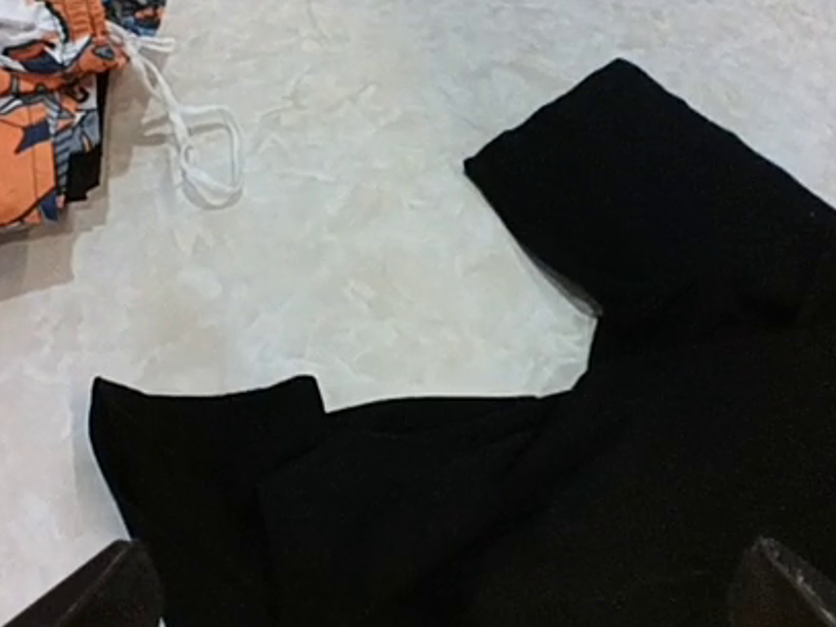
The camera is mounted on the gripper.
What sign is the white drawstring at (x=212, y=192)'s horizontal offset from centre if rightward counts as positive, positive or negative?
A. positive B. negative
B. negative
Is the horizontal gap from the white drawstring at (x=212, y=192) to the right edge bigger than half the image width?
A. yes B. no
A. yes
